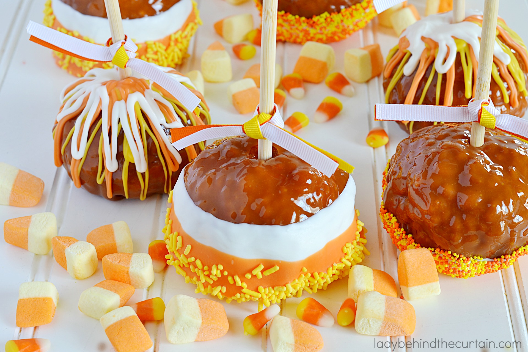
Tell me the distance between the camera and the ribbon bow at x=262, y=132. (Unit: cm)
37.0
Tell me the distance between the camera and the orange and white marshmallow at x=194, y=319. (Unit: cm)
36.9
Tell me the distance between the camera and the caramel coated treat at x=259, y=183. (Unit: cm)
37.0
